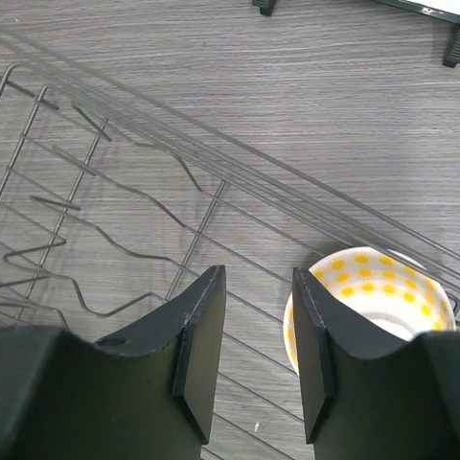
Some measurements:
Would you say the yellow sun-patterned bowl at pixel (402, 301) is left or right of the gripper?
Right.
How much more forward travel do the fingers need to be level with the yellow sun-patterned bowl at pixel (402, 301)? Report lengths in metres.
~0.046 m.
